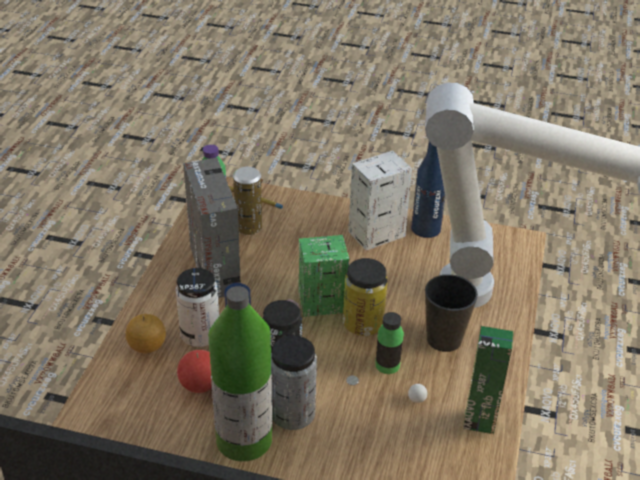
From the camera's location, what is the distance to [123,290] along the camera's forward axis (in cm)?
281.5

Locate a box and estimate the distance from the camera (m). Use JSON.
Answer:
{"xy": [322, 274], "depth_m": 1.668}

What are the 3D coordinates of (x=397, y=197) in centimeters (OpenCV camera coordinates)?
(14.6, -8.0, 182.7)

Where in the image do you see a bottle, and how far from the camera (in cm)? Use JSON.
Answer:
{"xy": [428, 196], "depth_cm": 183.9}

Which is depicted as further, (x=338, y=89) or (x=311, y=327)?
(x=338, y=89)

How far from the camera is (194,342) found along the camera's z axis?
165.2cm

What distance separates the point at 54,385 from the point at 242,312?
1.376m

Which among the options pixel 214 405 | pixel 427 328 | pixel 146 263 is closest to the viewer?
pixel 214 405

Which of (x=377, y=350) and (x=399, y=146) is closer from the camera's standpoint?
(x=377, y=350)

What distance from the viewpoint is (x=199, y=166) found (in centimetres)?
173.4

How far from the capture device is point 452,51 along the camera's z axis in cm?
394.8

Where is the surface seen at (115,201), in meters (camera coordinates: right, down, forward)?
(-0.664, -0.125, 3.137)

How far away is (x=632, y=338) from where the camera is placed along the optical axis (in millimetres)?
2710

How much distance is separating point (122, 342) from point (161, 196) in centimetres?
153.6

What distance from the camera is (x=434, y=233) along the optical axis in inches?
74.85

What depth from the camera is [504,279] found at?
1.816 m

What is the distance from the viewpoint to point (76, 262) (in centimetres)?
290.5

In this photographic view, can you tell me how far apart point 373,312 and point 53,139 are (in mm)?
2083

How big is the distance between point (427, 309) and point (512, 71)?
2.414 meters
